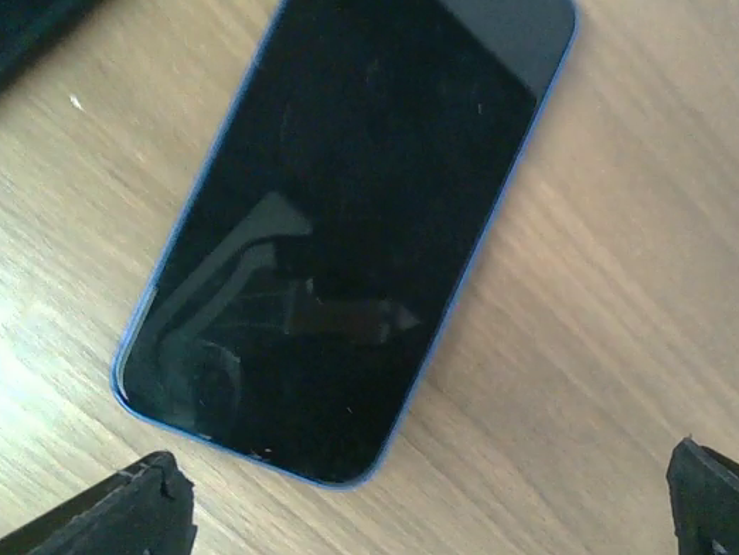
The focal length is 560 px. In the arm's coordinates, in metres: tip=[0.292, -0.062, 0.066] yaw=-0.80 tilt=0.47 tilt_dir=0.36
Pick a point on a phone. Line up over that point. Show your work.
Phone: at (299, 299)
Going straight down, the gripper lands at: (389, 408)
Offset right in the picture ≈ -0.023 m
Offset up in the picture ≈ 0.029 m
Picture right, in the arm's axes = (cos(yaw), sin(yaw)) = (cos(-0.80), sin(-0.80)) = (0.697, -0.717)
Picture up, in the arm's axes = (-sin(yaw), cos(yaw)) = (0.717, 0.697)
Move = offset right · picture right + offset up · picture up = -0.023 · (0.697, -0.717) + 0.029 · (0.717, 0.697) = (0.005, 0.037) m
Goal = tip + move = (0.292, -0.062) + (0.005, 0.037) = (0.297, -0.025) m
Distance to move = √(0.005² + 0.037²) = 0.037 m
Lined up before moving (within 0.02 m)? 0.037 ≥ 0.02, so no
